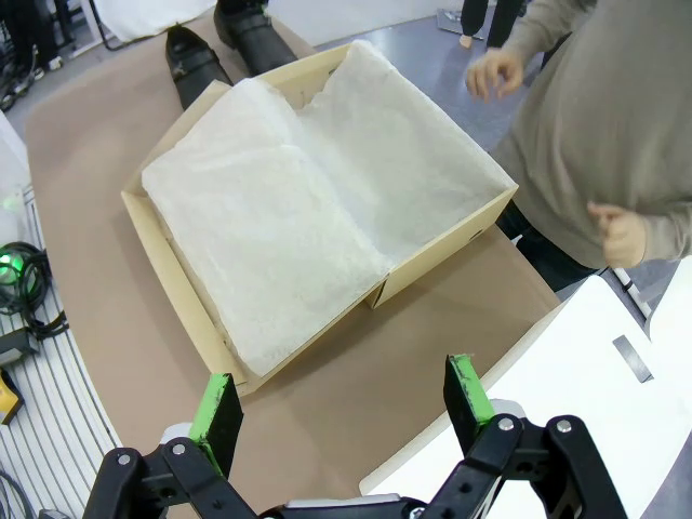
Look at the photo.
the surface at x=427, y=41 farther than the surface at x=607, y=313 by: 1.884 m.
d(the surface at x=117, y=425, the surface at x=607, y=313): 0.592 m.
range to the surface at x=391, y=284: 0.431 m.
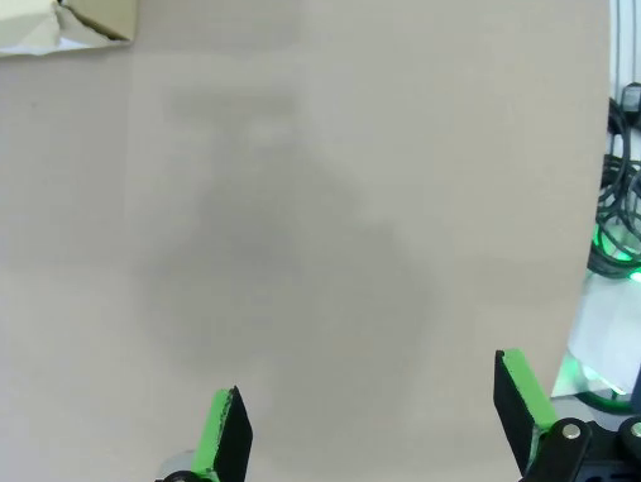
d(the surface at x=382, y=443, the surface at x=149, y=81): 0.342 m.
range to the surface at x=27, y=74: 0.257 m.
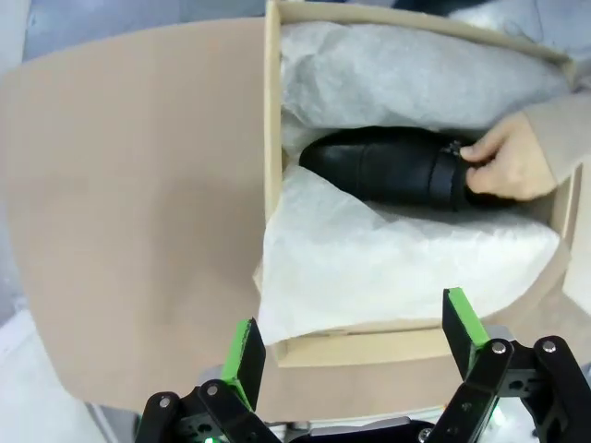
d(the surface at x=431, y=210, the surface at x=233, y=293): 0.271 m.
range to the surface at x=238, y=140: 0.381 m.
